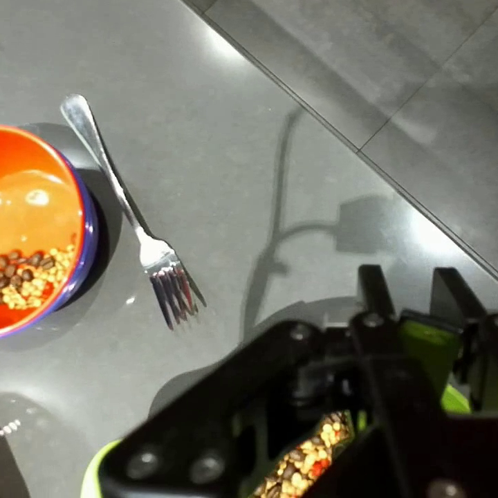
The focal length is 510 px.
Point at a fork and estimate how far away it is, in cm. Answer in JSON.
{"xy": [115, 182], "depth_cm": 37.4}
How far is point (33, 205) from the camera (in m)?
0.371
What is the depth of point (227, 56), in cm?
38.2
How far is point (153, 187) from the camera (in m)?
0.374
